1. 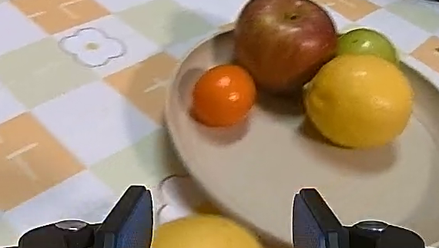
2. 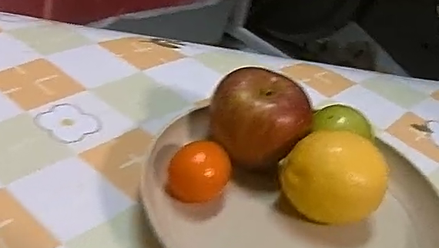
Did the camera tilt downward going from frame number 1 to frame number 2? no
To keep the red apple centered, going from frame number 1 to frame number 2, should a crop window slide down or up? down
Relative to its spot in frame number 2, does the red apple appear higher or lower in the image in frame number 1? higher
